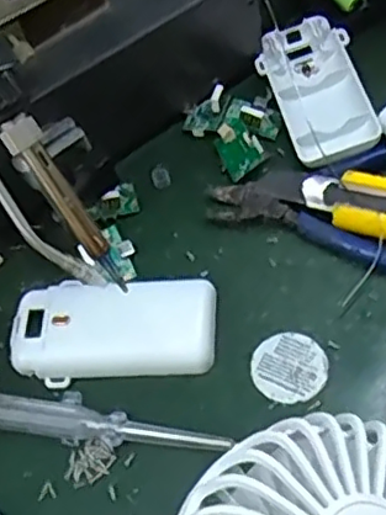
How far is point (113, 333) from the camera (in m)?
0.334
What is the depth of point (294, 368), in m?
0.331
